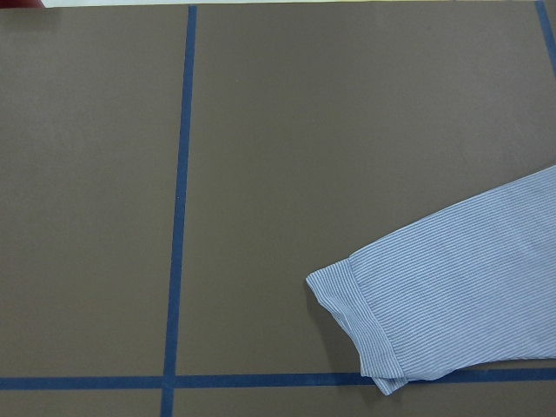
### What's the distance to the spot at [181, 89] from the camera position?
42.6 cm

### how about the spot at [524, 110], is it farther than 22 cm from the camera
Yes

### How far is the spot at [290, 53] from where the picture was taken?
44.0 cm

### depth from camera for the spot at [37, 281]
36.5 cm

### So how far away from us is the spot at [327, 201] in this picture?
38.9 cm

